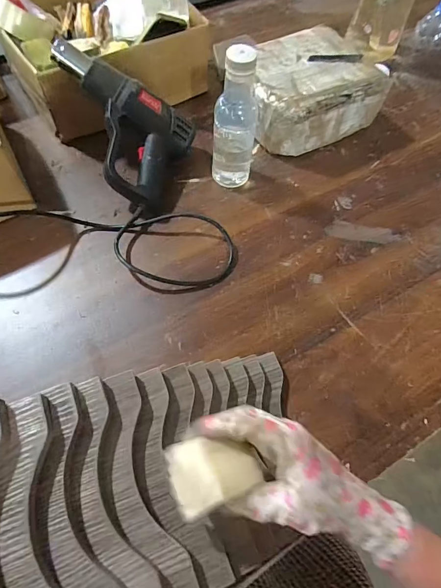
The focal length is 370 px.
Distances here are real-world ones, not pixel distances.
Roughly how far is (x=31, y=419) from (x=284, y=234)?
44.0cm

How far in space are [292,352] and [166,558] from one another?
0.287 metres

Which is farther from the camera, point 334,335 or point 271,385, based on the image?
point 334,335

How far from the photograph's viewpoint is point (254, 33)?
2.778 feet

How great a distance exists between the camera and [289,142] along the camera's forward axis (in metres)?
0.632

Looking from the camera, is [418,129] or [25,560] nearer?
[25,560]

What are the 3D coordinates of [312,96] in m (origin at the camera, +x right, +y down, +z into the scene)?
(0.149, -0.318, 0.589)

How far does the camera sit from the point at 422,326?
0.531m

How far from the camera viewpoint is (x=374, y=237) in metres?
0.602

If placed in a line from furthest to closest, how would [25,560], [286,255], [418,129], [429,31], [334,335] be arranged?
[429,31]
[418,129]
[286,255]
[334,335]
[25,560]

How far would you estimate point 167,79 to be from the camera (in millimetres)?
674

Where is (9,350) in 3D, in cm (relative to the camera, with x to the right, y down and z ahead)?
(-27.9, 7.5, 48.3)

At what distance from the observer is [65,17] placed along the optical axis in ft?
2.202

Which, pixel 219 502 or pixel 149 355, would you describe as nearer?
pixel 219 502

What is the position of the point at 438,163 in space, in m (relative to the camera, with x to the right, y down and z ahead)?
(0.409, -0.244, 0.687)

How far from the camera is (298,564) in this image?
592mm

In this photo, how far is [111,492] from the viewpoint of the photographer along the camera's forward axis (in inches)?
12.26

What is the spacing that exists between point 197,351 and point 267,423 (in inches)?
8.48

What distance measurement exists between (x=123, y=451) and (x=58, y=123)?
0.547m

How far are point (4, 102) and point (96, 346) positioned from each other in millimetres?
535

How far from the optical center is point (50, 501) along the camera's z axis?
281 millimetres

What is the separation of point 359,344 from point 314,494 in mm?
284

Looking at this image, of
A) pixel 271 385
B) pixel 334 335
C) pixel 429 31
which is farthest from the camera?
pixel 429 31
